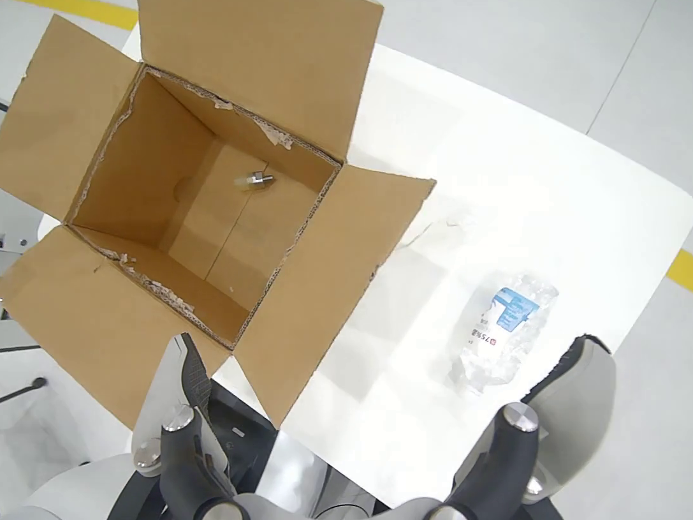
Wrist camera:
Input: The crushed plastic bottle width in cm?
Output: Close to 7.7 cm.
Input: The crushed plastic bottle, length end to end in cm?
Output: About 16.3 cm, I think.
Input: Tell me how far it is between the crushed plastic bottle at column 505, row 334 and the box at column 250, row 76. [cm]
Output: I get 41.1 cm.
